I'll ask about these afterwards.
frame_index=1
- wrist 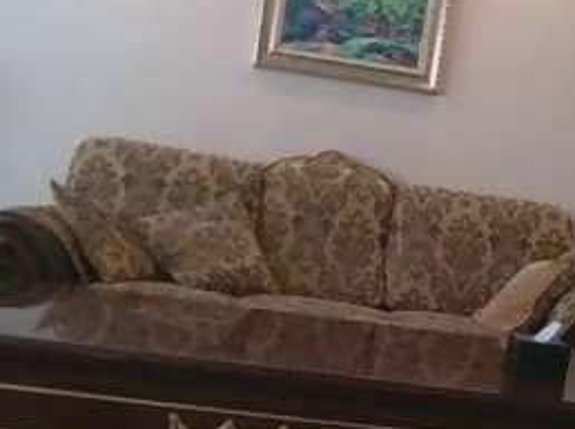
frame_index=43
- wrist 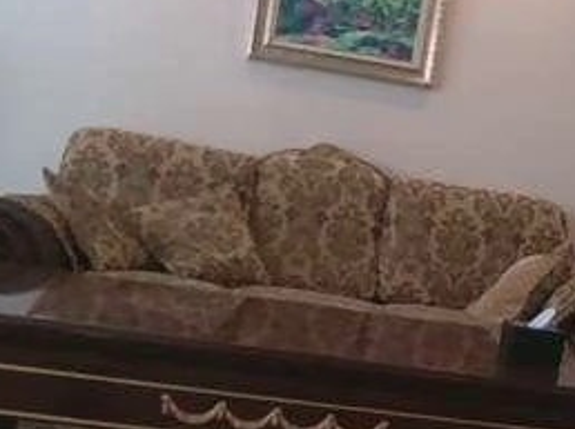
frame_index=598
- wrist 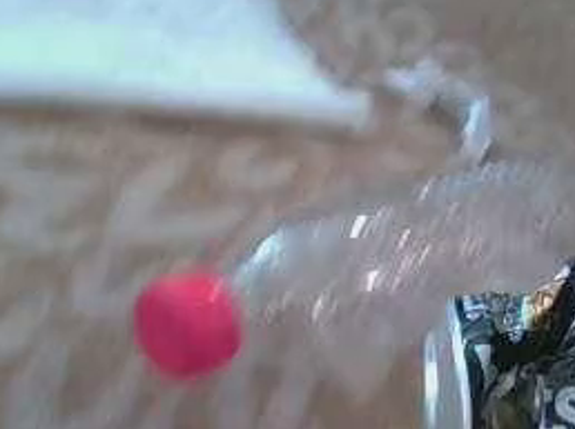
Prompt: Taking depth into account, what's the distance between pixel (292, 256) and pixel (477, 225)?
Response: 0.09 m

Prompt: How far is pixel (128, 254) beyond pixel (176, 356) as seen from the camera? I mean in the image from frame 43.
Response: 1.41 m

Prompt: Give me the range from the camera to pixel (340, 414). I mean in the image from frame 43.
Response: 1.74 m

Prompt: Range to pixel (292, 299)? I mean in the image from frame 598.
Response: 0.28 m

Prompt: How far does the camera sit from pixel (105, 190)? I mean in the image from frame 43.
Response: 3.46 m

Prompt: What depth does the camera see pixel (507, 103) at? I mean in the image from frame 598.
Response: 0.56 m

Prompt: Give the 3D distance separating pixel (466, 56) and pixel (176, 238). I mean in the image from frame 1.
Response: 1.49 m

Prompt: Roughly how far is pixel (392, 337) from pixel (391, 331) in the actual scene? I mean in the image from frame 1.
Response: 0.09 m

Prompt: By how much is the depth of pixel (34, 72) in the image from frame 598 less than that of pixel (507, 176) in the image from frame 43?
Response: 3.40 m

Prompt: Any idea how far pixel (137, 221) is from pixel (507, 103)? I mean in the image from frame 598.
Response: 0.30 m

